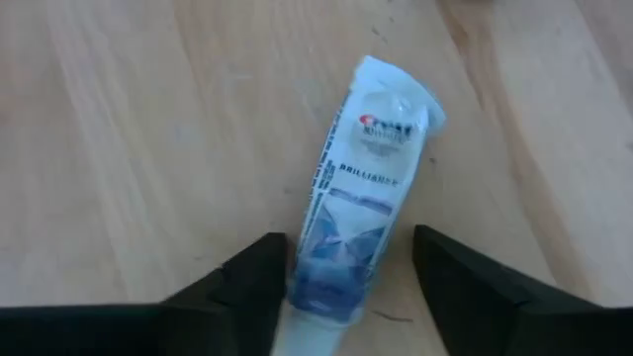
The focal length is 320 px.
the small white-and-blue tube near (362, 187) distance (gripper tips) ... 2.8 cm
